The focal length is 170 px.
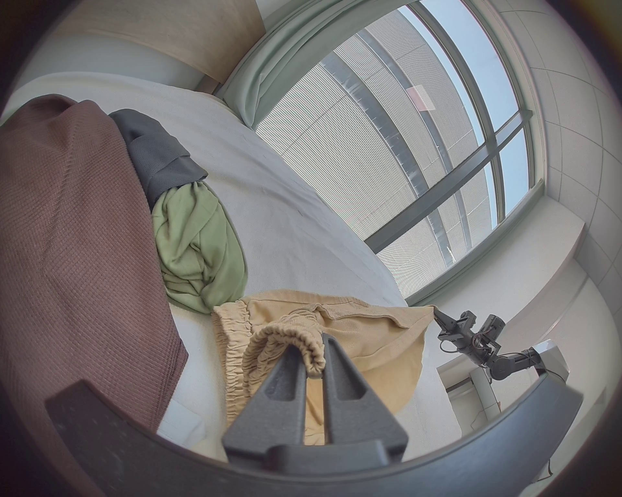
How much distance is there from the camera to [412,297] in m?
1.77

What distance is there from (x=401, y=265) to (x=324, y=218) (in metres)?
1.27

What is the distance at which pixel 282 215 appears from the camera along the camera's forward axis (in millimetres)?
379

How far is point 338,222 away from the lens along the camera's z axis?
94.7cm

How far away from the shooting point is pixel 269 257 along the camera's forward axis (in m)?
0.25

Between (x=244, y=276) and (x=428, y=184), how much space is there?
64.68 inches

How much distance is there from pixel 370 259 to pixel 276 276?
90.3 cm

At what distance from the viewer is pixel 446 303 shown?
1.58 m

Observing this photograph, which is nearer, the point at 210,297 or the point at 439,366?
the point at 210,297

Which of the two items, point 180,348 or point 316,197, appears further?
point 316,197

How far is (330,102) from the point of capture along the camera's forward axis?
818 mm

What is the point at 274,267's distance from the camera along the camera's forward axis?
247mm

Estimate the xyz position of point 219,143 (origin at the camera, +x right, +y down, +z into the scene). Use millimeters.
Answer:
(-224, -260, 340)

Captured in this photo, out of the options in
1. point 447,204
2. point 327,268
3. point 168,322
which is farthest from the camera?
point 447,204

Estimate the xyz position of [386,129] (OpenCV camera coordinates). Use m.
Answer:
(0.522, -0.828, 0.946)

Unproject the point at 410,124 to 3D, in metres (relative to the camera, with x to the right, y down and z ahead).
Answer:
(0.709, -0.883, 0.909)

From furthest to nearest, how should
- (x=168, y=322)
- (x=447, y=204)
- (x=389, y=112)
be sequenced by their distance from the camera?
(x=447, y=204)
(x=389, y=112)
(x=168, y=322)

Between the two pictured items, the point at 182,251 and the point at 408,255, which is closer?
the point at 182,251

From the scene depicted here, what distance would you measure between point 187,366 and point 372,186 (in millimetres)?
1374

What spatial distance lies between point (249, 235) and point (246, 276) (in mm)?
97

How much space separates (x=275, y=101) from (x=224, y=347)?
1.10 metres

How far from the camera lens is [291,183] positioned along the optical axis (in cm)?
65.2

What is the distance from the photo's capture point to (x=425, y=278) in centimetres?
172.2
